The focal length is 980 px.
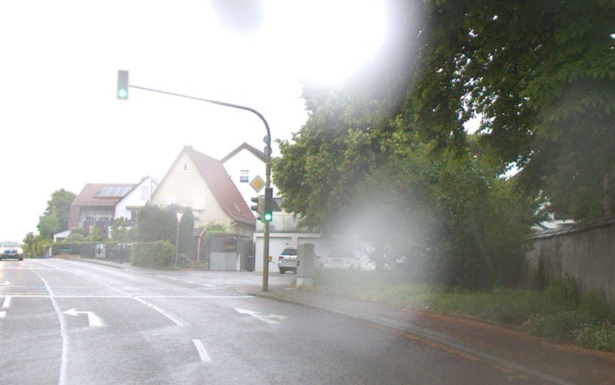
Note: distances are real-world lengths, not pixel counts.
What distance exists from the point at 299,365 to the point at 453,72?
14.0 metres

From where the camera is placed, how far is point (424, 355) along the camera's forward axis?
44.3 ft

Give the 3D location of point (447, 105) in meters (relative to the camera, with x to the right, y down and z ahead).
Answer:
(3.41, -2.01, 23.70)

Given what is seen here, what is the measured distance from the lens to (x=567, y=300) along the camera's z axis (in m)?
19.4

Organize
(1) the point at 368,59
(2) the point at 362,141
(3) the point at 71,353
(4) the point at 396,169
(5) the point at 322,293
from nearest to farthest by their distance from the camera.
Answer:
1. (3) the point at 71,353
2. (1) the point at 368,59
3. (5) the point at 322,293
4. (4) the point at 396,169
5. (2) the point at 362,141

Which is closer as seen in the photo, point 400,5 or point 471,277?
point 400,5

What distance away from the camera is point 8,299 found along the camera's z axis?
2521cm

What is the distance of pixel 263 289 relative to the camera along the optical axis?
30.6 meters

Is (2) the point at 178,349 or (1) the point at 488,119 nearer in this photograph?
(2) the point at 178,349

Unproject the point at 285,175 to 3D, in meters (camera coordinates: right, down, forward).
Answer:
(-0.83, -0.60, 37.97)

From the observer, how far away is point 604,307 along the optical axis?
16.5m

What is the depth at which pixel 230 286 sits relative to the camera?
3407cm

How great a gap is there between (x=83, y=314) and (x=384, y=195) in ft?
41.4

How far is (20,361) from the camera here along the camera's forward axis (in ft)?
41.7

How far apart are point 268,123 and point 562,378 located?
902 inches

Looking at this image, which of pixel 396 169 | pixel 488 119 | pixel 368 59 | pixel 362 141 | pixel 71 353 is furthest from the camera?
pixel 362 141

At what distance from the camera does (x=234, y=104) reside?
32871 mm

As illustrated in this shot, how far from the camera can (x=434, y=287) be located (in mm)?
26552

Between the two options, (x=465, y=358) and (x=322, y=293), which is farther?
(x=322, y=293)

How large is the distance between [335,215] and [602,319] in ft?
65.1

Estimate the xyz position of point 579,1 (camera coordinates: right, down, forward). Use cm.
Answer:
(348, -232, 1250)

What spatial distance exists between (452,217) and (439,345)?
34.1 ft

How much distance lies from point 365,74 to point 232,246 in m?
41.9
